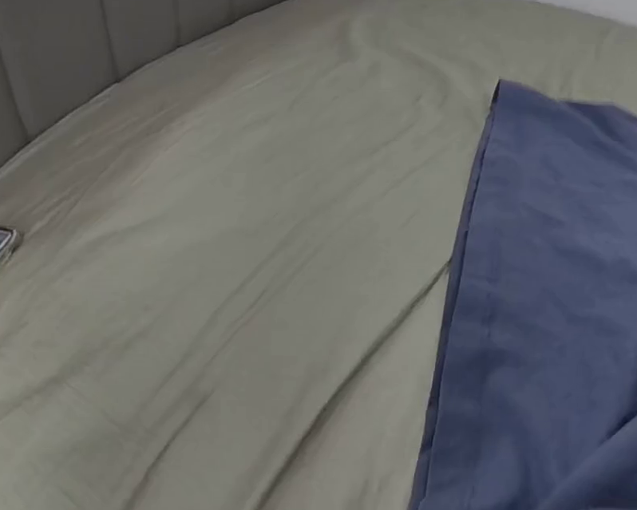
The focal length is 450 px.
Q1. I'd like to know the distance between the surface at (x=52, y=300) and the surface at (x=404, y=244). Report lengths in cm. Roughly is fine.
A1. 23

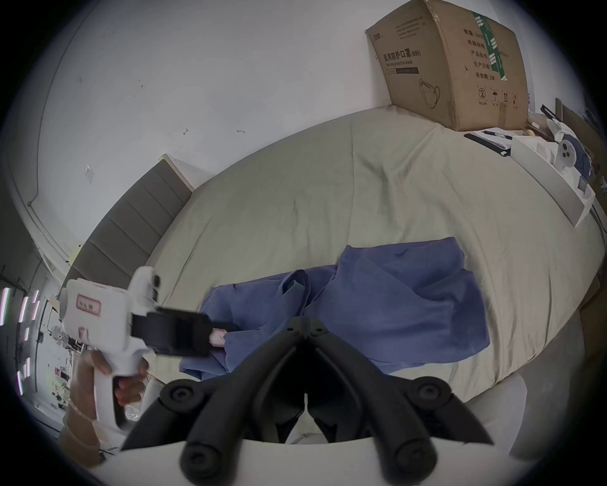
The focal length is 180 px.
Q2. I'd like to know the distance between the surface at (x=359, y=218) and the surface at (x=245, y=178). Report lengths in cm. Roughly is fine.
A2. 58

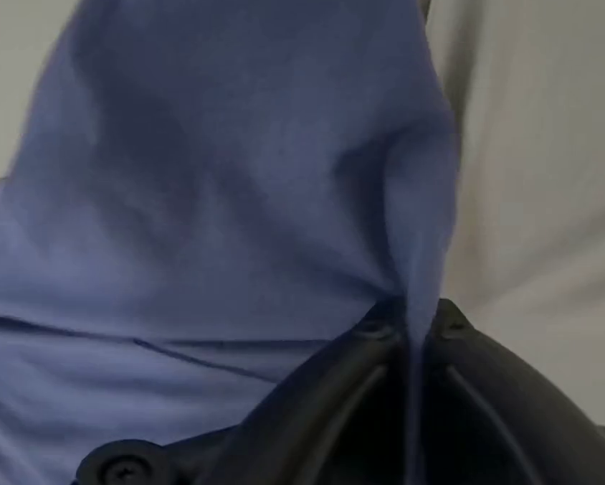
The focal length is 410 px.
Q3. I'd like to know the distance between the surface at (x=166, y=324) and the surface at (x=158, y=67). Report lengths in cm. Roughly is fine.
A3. 11

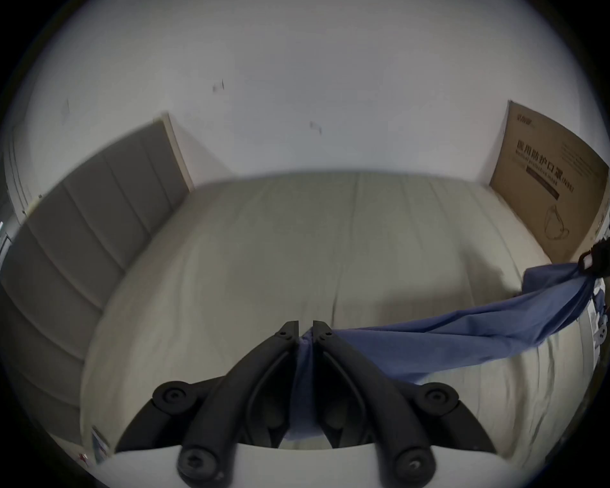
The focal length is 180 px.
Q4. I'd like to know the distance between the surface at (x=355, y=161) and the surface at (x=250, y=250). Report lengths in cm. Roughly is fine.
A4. 52

